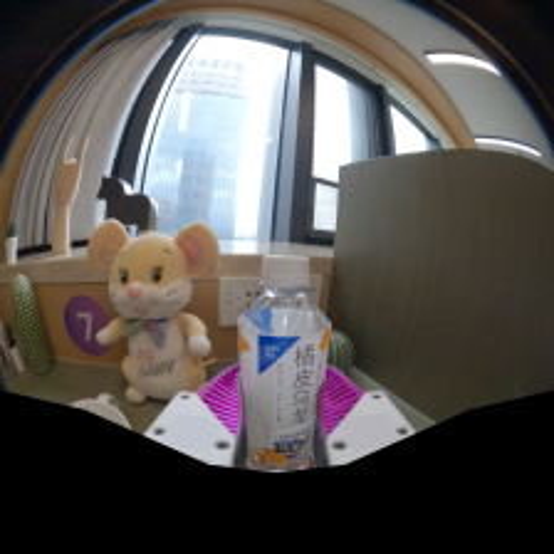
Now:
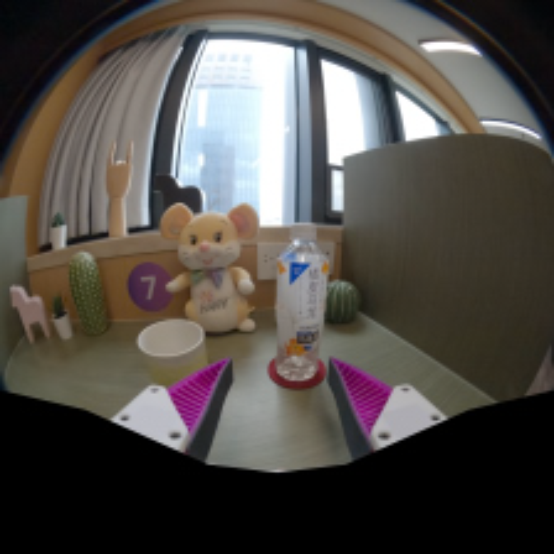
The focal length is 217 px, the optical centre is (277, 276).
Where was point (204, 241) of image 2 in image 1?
[135, 281]
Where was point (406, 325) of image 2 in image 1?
[413, 388]
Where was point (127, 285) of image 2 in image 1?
[64, 320]
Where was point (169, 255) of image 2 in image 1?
[105, 289]
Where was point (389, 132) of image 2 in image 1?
[379, 145]
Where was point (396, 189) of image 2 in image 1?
[417, 212]
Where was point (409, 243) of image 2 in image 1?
[430, 289]
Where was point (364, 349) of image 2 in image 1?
hidden
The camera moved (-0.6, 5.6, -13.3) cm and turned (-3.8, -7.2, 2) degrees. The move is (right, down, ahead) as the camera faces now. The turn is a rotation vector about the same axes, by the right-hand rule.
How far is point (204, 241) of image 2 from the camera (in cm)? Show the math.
In image 1: (135, 281)
Lens distortion: too large to triangulate
Depth by eye ~ 35.9 cm
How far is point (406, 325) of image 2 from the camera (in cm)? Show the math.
In image 1: (413, 388)
Lens distortion: too large to triangulate
Depth by eye ~ 37.0 cm
